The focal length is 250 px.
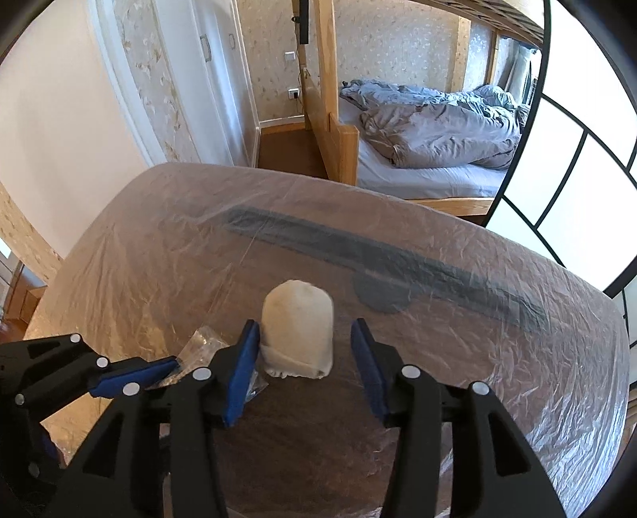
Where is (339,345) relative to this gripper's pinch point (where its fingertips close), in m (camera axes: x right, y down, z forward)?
(0.016, 0.005, 0.000)

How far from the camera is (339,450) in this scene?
0.098 meters

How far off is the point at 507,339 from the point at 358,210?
0.478 feet

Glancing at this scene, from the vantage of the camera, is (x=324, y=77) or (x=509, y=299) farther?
(x=324, y=77)

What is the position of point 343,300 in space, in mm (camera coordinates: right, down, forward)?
(21, 18, 144)

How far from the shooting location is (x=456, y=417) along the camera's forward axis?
0.206 feet

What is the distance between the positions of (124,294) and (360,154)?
1024 millimetres

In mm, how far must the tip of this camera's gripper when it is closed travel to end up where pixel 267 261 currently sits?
62

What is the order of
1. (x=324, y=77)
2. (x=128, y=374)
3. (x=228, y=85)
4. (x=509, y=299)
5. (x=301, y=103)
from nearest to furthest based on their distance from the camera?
(x=128, y=374) < (x=509, y=299) < (x=324, y=77) < (x=228, y=85) < (x=301, y=103)

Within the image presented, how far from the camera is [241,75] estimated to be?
1.380m

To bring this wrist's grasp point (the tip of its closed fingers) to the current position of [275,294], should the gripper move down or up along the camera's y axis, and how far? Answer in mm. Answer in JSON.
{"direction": "up", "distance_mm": 24}

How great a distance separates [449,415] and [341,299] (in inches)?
3.63

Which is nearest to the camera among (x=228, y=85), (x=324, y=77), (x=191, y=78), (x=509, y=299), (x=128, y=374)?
(x=128, y=374)

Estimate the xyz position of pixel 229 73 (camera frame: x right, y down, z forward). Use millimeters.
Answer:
(-460, -1146, 1041)

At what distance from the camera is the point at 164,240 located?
18.8cm

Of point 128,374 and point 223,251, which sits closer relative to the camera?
point 128,374

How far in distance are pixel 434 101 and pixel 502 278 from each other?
1825 millimetres

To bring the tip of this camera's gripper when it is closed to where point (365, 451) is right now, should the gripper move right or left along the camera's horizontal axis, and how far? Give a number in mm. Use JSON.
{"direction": "right", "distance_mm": 28}

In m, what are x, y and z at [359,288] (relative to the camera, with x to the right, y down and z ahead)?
(0.031, 0.012, 0.147)

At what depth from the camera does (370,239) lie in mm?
167

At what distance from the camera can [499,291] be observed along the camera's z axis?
13.4 cm

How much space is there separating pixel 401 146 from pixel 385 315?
971mm

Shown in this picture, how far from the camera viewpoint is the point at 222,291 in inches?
6.07

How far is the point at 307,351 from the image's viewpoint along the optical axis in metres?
0.109

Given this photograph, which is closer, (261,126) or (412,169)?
(412,169)

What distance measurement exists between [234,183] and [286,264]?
115mm

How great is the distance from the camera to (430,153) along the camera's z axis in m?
0.859
